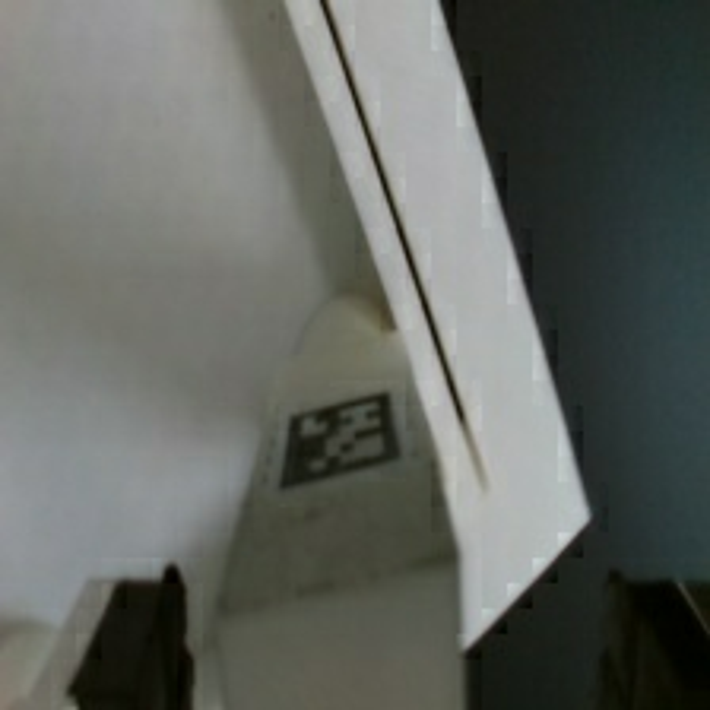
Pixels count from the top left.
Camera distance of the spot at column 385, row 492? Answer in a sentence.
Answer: That's 3.2 in.
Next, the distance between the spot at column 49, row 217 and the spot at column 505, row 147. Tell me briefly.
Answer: approx 5.0 in
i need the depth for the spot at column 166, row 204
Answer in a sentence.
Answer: I'd say 5.4 in.
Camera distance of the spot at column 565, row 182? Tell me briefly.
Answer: Around 5.7 in.
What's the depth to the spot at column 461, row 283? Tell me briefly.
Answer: About 4.6 in.
